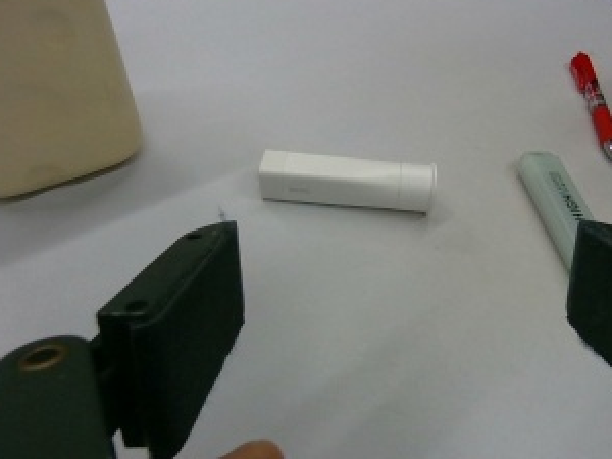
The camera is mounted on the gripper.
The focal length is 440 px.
Prompt: Does the white cylindrical stick at (347, 180) fall short of being as close to the camera as the red pen at (594, 107)?
Response: no

Prompt: Would a person facing the camera see the green highlighter at (557, 205) to the right of the cream square cup at (25, 76)?
Response: no

Prompt: Which vertical rule-of-thirds line is the red pen at (594, 107) farther from: right or left?
Response: left

Prompt: Pushing the green highlighter at (557, 205) in a straight line until it touches the white cylindrical stick at (347, 180): which way does the green highlighter at (557, 205) travel in the camera's view, left or right?
Response: left

Prompt: In the horizontal range covered by the cream square cup at (25, 76) and the white cylindrical stick at (347, 180), is the white cylindrical stick at (347, 180) at the left or right end?
Response: right

